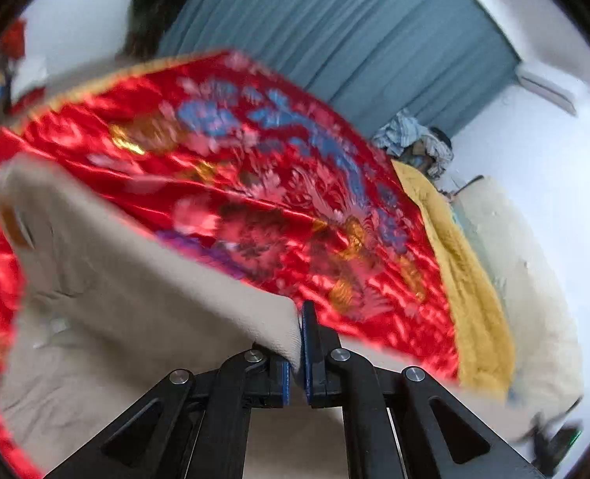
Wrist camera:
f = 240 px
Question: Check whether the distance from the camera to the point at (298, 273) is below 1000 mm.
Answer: Yes.

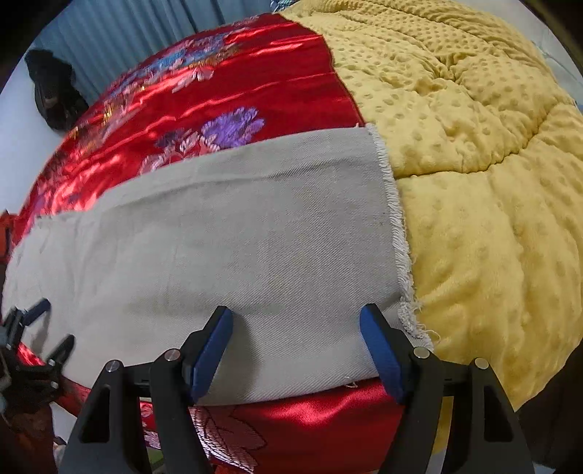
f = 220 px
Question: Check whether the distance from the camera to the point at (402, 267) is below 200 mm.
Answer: Yes.

